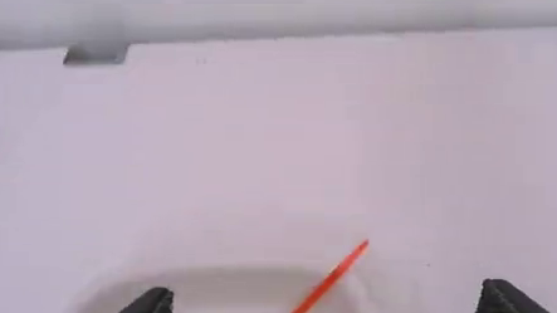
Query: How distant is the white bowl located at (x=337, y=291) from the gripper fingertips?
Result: 239 mm
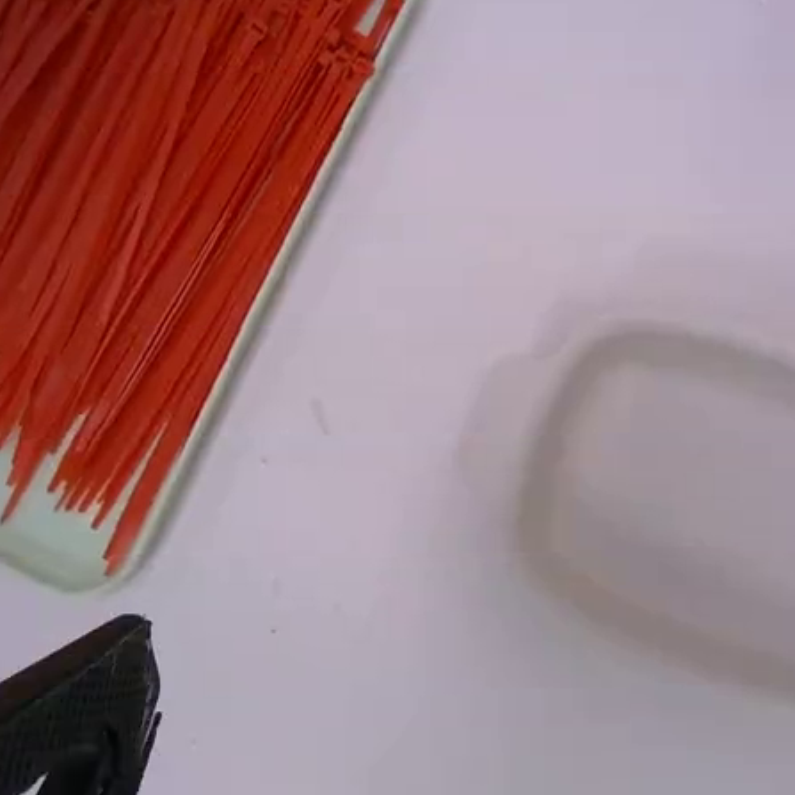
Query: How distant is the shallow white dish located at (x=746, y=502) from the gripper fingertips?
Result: 255 mm
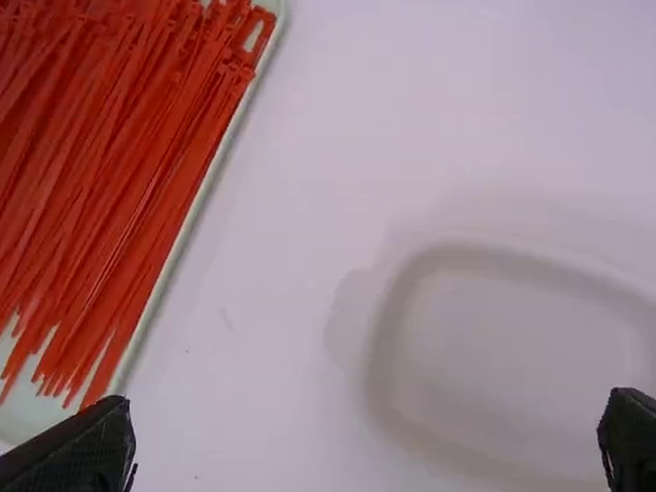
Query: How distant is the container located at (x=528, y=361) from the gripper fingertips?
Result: 246 mm
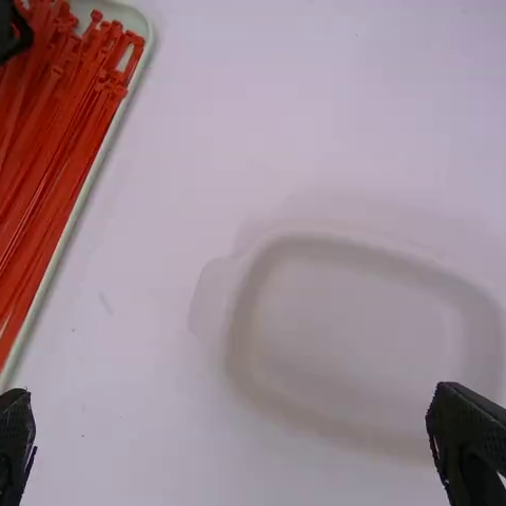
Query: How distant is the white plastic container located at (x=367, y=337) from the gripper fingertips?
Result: 240 mm
